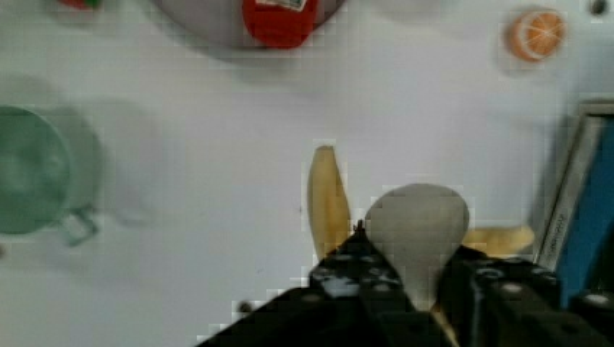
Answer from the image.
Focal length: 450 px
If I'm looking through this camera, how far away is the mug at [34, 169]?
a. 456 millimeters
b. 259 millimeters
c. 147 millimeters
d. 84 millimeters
a
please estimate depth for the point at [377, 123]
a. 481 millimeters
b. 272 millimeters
a
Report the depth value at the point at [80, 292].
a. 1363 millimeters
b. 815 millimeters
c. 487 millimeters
c
